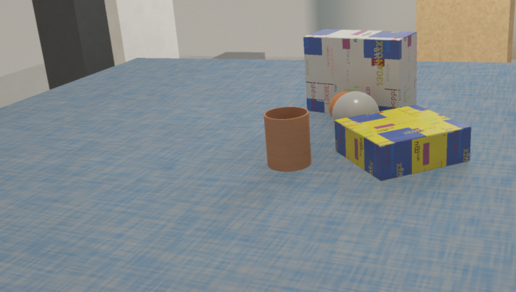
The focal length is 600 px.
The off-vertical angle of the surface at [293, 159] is 0 deg.
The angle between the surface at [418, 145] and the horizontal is 90 deg.
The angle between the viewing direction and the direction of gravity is 70 deg.
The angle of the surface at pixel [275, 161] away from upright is 0 deg.
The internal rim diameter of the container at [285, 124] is 1.8 inches.
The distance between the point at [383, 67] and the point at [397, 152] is 7.9 inches.
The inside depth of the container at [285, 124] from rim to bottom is 2.2 inches.
